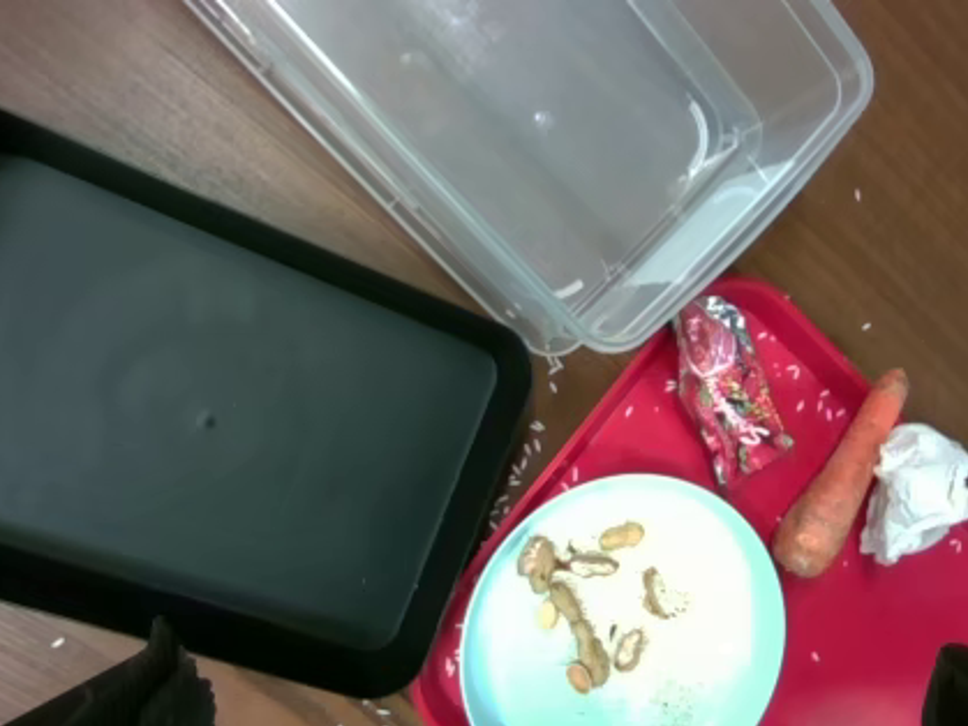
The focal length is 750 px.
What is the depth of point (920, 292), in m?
0.466
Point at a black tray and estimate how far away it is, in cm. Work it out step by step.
Position in the image: (179, 426)
Edges: (71, 615), (238, 216)
Apparent size = √((238 - 71)² + (615 - 216)²) = 433 px
True size ≈ 19.4 cm
Depth = focal length × true size / apparent size = 750 × 19.4 / 433 = 33.6 cm
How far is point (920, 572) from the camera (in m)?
0.471
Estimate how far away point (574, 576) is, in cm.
40.2
